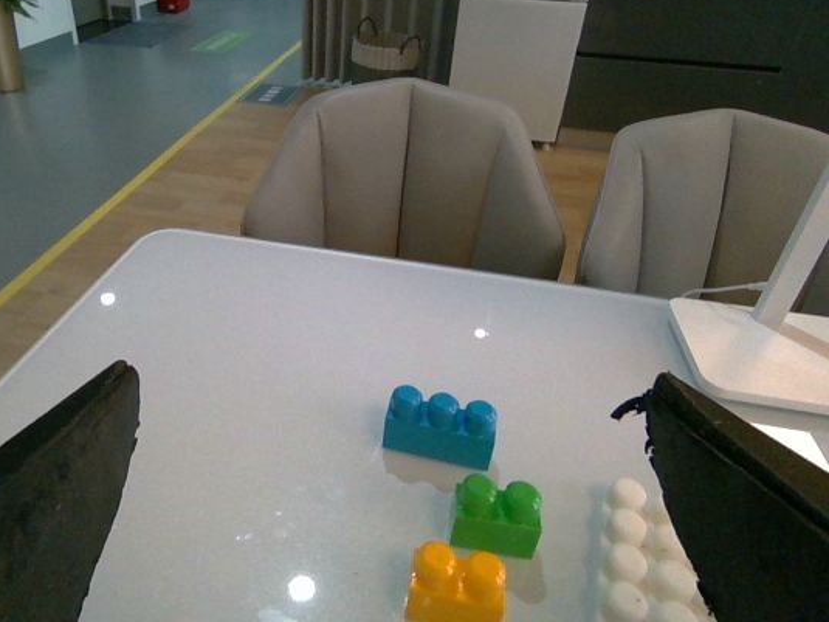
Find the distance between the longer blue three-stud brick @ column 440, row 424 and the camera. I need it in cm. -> 51.6
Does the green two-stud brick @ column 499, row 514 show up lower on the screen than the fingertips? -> yes
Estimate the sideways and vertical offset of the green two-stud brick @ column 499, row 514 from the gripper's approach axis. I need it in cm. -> 11.3 right and 31.4 down
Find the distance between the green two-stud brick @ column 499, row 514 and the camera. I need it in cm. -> 44.7
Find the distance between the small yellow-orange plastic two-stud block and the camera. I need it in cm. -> 39.2
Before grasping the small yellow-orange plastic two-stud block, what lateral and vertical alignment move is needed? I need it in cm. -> 7.2 right and 30.6 down
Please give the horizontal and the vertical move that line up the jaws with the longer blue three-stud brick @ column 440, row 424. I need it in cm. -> 8.3 right and 30.8 down
